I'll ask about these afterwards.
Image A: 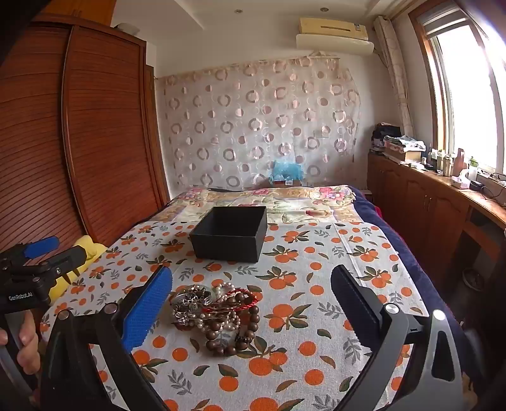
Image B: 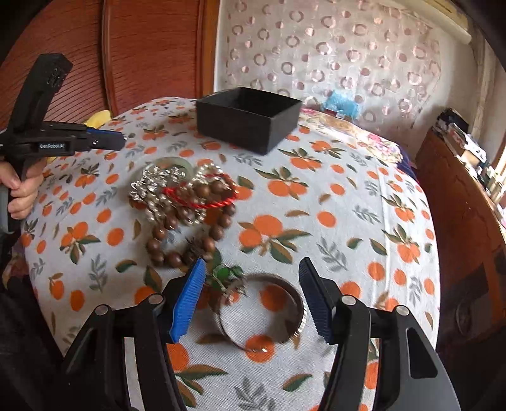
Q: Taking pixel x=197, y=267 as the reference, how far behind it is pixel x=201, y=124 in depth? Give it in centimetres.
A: approx. 16.5 centimeters
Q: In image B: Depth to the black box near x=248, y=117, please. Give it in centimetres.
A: approx. 22.6 centimeters
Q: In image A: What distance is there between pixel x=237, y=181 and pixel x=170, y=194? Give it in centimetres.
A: approx. 94.4 centimeters
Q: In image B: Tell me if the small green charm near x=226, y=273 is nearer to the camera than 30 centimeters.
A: yes
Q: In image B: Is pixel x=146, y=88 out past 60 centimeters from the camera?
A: yes
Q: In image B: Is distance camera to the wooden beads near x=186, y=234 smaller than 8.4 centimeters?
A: no
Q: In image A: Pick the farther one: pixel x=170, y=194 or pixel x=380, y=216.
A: pixel x=170, y=194
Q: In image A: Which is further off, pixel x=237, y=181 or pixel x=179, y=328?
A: pixel x=237, y=181
